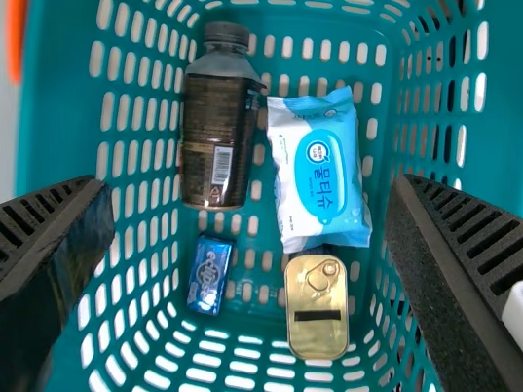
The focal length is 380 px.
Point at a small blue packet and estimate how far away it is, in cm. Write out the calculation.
Position in the image: (209, 275)
Edge pixels: (201, 312), (215, 239)
Span in pixels = √((215 - 201)² + (312 - 239)²) = 74 px
Real span ≈ 7.6 cm
Distance from the camera = focal length · real span / span in pixels = 380 · 7.6 / 74 = 39.0 cm
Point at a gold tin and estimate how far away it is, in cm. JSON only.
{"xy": [316, 315], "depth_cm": 35.0}
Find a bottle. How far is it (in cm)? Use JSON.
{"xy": [223, 125], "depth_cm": 32.2}
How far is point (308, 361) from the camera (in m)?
0.352
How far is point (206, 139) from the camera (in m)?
0.324
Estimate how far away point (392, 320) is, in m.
0.322
